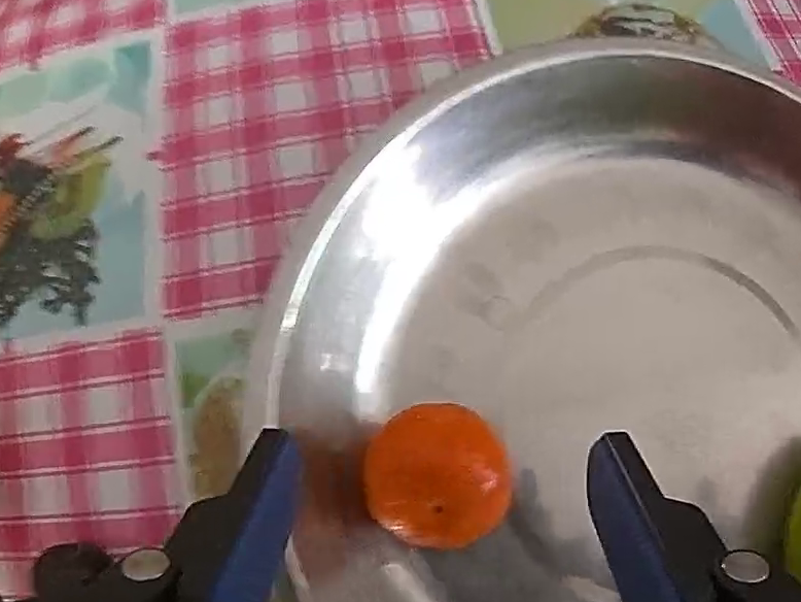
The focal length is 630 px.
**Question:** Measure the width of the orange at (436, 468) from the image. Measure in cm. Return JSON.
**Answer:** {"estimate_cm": 3.7}

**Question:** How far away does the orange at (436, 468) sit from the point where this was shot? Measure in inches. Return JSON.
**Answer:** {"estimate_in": 5.7}

